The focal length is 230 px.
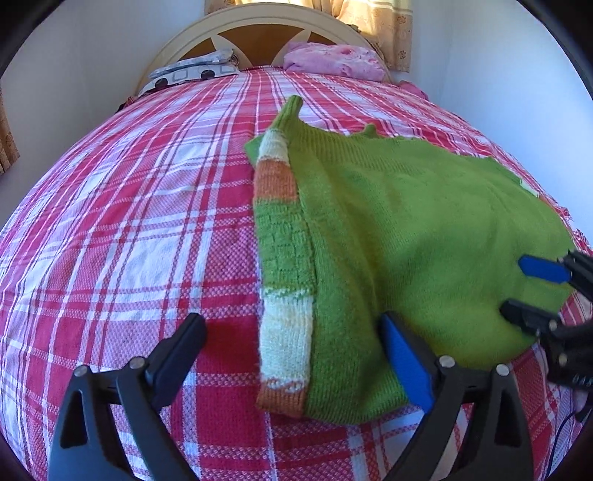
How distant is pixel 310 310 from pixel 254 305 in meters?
0.04

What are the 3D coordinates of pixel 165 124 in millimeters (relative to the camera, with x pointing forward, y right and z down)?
(333, -237, -243)

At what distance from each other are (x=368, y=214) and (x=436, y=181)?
107 millimetres

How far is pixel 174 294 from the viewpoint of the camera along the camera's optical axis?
0.398 feet

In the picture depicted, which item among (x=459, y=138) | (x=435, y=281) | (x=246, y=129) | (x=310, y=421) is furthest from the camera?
(x=459, y=138)

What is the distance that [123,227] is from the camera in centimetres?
15.8

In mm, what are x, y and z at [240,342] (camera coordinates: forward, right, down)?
(107, -25, 47)

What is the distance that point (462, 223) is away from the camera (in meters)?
0.13

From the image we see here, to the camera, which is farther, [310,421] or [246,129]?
[246,129]

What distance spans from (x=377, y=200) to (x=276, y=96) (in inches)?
17.66

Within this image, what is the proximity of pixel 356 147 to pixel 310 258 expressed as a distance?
166mm

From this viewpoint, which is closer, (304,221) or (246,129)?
(304,221)

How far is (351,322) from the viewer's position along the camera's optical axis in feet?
0.29

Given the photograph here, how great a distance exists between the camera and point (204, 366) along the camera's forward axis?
0.10 metres

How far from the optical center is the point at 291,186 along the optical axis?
0.13 m

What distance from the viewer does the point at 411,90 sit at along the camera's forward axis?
3.647ft

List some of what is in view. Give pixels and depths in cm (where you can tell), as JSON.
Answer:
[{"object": "cream headboard", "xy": [267, 22]}, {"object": "small green knitted sweater", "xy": [407, 229], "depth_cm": 12.6}, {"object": "pink pillow", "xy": [333, 61], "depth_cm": 84.8}, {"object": "patterned pillow", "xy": [193, 70], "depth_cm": 85.2}]

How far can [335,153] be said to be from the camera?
0.622ft
